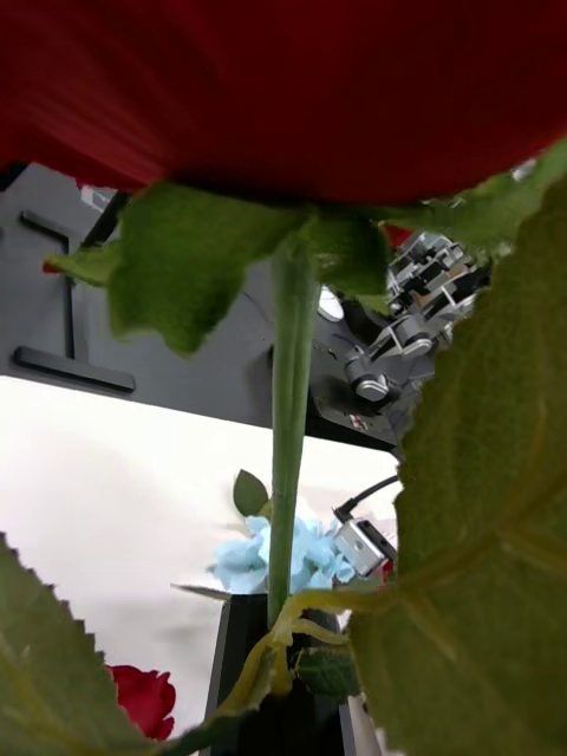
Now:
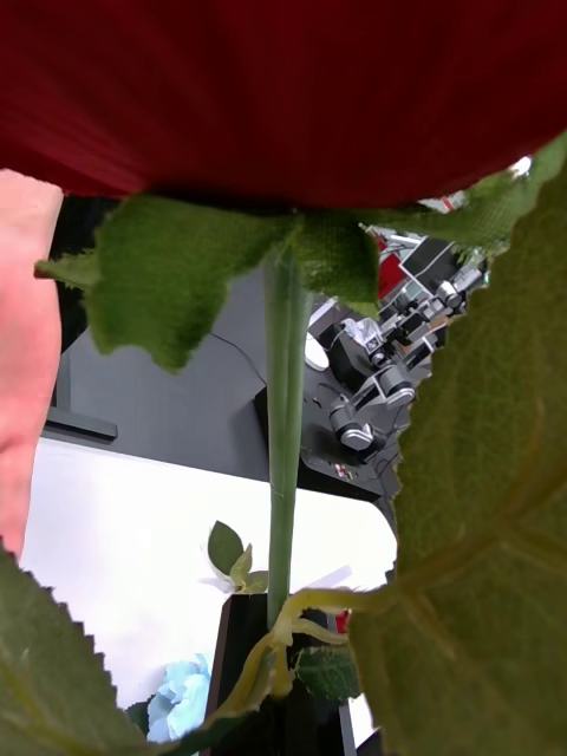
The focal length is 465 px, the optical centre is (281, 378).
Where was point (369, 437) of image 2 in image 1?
[384, 389]
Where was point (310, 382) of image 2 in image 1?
[324, 332]
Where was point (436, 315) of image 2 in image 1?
[456, 264]
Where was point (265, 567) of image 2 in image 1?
hidden
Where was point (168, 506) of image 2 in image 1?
[193, 455]
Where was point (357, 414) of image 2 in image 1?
[372, 364]
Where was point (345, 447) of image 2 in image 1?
[360, 398]
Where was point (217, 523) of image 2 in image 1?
[242, 472]
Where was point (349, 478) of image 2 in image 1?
[363, 429]
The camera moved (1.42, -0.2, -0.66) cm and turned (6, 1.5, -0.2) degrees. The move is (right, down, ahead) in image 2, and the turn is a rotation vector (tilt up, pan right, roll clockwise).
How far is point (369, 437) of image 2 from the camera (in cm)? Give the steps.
Match in image 1: (384, 389)
Lens distortion: small
Corrected for the turn = (384, 389) rotated by (-6, -1.5, 0.2) degrees = (372, 438)
Shift in x = 372 − 369 = 3 px, too small to triangulate
Depth by eye ≈ 248.5 cm
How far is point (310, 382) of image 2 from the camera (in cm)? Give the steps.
Match in image 1: (324, 332)
Lens distortion: small
Corrected for the turn = (324, 332) rotated by (-6, -1.5, 0.2) degrees = (312, 381)
Shift in x = 312 − 310 = 2 px, too small to triangulate
Depth by eye ≈ 335.4 cm
